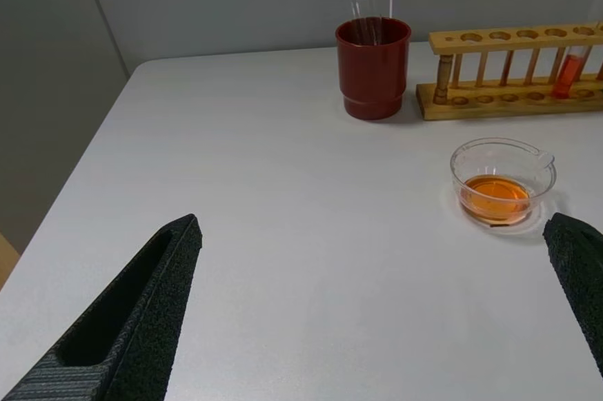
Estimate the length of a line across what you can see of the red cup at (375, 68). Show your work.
Physical size ≈ 7.2 cm
Opposite edges: (339, 68), (406, 68)
Size in the image = 406 − 339 = 67 px
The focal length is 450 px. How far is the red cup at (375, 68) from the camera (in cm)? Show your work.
Distance from the camera = focal length × physical size / size in the image = 450 × 7.2 / 67 = 48.4 cm
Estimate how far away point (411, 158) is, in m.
0.46
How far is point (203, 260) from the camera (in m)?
0.38
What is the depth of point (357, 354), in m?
0.31
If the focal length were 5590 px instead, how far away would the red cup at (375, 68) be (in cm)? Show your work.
Distance from the camera = focal length × physical size / size in the image = 5590 × 7.2 / 67 = 600.7 cm
